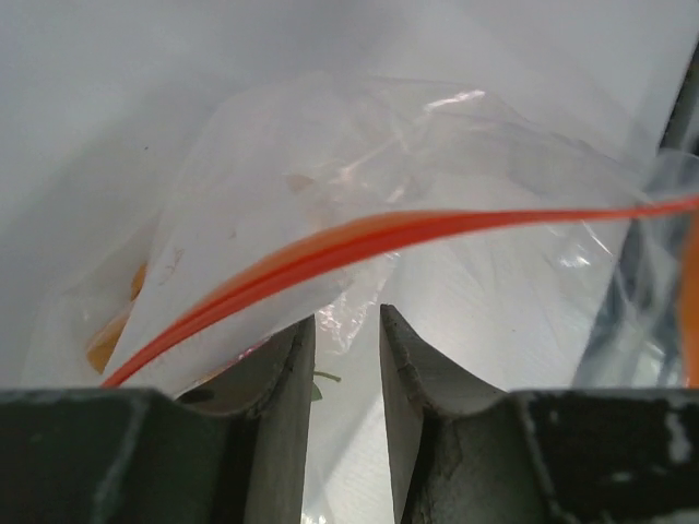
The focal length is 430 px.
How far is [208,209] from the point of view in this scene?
0.222 meters

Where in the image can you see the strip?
[360, 240]

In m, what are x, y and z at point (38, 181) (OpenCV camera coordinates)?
(-0.152, -0.039, 0.204)

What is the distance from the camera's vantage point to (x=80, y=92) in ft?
0.716

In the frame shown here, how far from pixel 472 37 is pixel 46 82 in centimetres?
27.3

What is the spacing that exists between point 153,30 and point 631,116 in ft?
1.190

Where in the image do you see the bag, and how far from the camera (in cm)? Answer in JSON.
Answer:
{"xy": [437, 164], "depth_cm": 27.9}

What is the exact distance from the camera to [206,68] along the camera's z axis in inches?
9.55

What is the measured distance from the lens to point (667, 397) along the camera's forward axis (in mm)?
34

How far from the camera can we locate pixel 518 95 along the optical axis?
31.4 cm

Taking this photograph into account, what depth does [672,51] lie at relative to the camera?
0.386m

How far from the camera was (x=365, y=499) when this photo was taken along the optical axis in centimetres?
22.0

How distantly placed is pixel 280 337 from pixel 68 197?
6.37 inches

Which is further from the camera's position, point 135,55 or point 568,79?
point 568,79

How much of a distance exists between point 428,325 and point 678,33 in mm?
389

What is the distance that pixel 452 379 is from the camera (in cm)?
8.4

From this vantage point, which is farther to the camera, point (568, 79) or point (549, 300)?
point (568, 79)

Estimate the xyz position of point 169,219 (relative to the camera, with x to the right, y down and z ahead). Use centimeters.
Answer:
(-9.4, -2.2, 21.8)
